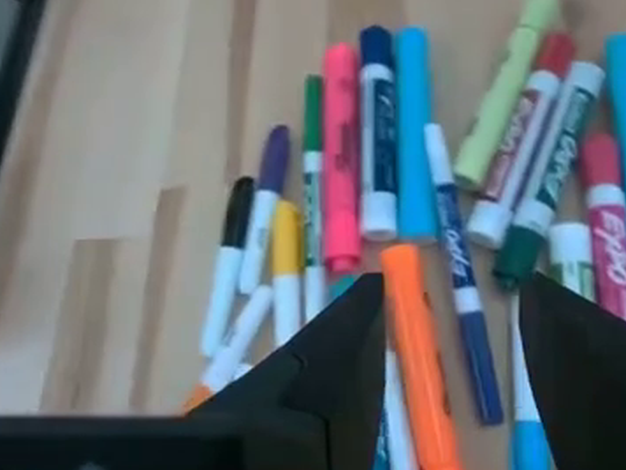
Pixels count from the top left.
### Depth reading at the orange marker at (417,367)? Measure in inches. Roughly is fine. Reply in plain English.
Relative to the camera, the orange marker at (417,367) sits at a depth of 9 inches.

### In the tool frame, what's the up/down move from the current aim to the orange marker at (417,367)? Measure in inches. Roughly is fine. Reply in plain English.
Measured in the wrist cam image, the orange marker at (417,367)'s vertical distance from the end effector's aim line is 4 inches down.

